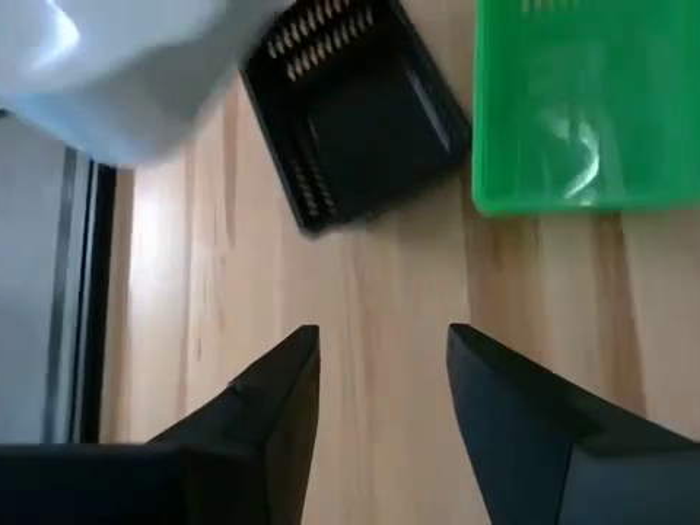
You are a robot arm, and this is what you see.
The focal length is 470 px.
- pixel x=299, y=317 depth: 33.1 centimetres.
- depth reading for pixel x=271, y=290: 34.4 centimetres.
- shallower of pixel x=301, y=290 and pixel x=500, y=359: Pixel x=500, y=359.
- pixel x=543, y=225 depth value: 27.6 centimetres.
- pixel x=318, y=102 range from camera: 35.2 centimetres.
